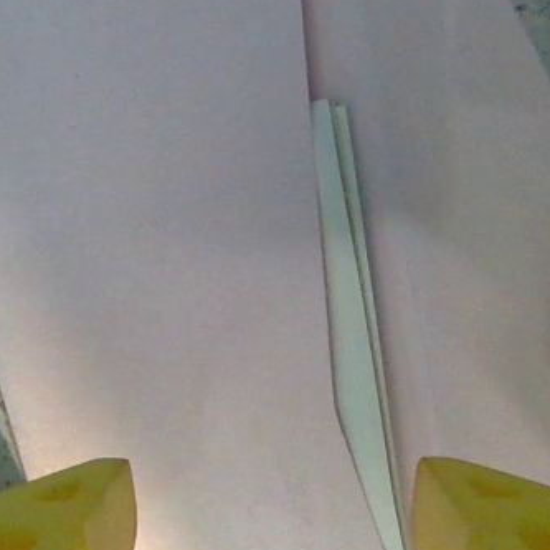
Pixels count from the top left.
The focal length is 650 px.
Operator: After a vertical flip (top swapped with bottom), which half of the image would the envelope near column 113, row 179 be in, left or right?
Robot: left
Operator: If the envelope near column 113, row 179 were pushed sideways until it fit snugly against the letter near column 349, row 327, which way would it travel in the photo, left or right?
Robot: right
